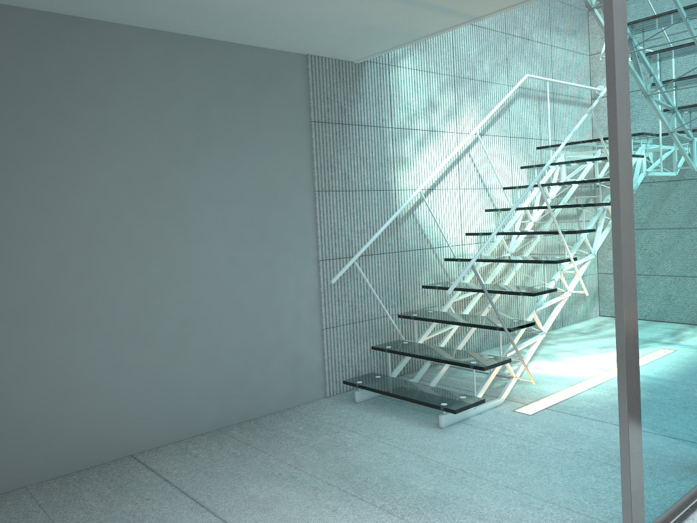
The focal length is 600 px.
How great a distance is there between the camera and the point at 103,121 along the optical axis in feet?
8.98

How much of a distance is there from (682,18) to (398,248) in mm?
2210

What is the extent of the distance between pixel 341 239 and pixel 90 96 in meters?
1.58

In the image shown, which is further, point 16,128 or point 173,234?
point 173,234

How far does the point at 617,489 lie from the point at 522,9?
12.7ft

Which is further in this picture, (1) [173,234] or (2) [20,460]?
(1) [173,234]

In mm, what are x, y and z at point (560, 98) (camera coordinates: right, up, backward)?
(1842, 1235, -5241)

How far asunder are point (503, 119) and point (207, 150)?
257 centimetres

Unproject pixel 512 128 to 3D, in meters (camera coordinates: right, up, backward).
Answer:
(1.30, 0.89, -4.78)

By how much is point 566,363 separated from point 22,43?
360cm

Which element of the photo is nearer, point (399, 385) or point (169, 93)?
point (169, 93)

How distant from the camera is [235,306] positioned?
3.17m

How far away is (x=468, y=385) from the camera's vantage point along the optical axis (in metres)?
3.64

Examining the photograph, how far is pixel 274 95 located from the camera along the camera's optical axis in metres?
3.34

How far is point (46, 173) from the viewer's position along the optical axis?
258 centimetres

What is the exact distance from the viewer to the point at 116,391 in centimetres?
277

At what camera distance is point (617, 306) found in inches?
69.3

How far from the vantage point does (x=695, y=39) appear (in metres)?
2.13

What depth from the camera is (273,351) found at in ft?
10.9

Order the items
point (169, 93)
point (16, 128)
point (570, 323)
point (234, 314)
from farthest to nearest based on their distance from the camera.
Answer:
point (570, 323)
point (234, 314)
point (169, 93)
point (16, 128)

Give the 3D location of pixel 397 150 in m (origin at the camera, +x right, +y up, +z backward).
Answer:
(0.32, 0.59, -3.94)

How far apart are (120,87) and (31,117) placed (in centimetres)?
42

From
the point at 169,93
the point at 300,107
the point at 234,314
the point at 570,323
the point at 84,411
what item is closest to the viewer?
the point at 84,411
